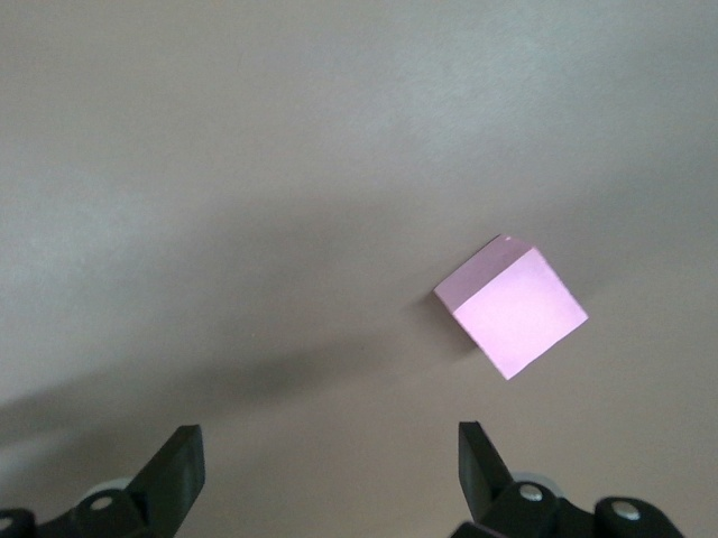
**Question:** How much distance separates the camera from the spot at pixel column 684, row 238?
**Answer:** 311 mm

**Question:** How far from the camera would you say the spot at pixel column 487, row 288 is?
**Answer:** 263 mm

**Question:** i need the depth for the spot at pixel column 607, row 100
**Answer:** 288 mm

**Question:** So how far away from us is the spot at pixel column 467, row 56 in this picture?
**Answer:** 282 mm

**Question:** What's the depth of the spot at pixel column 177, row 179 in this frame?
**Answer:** 299 mm

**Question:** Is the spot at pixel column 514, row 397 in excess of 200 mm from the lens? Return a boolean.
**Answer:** True

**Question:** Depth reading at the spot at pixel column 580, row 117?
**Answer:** 291 mm

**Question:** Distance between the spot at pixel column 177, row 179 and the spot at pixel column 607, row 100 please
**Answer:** 297 mm

